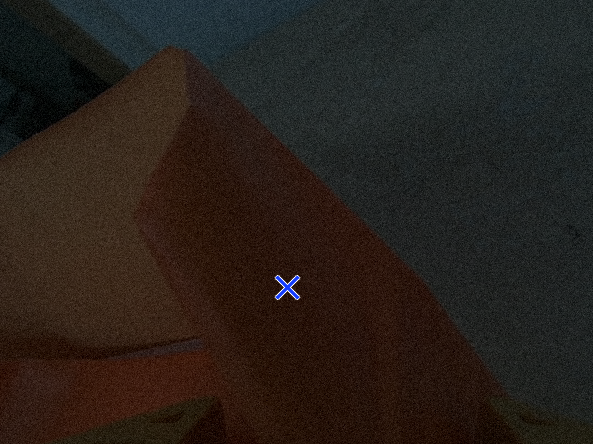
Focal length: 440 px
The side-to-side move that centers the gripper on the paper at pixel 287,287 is 1 cm left.
